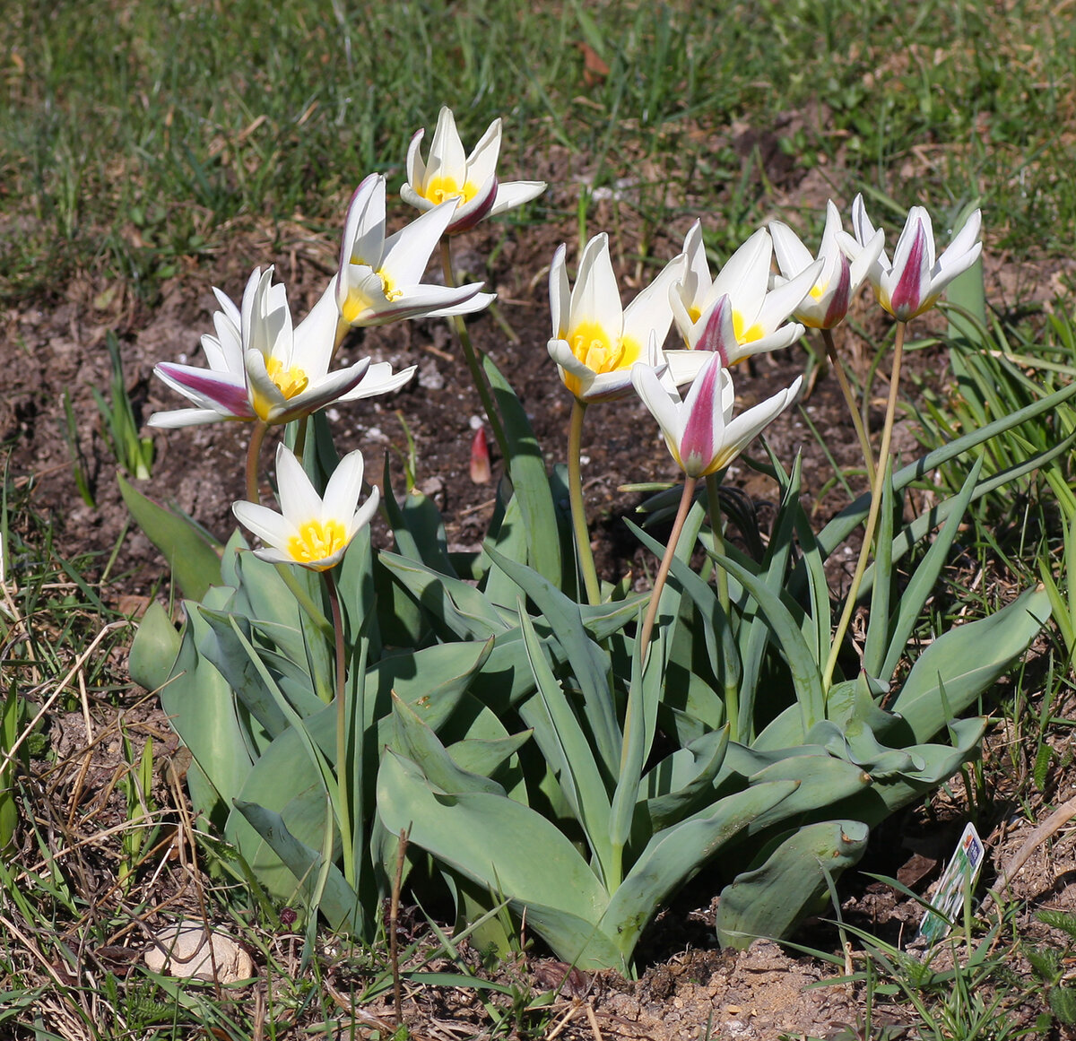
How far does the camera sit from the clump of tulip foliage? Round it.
Looks like 62 cm.

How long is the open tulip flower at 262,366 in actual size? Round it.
It measures roughly 9 cm.

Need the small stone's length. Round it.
4 cm end to end.

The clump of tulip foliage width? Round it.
I'd estimate 35 cm.

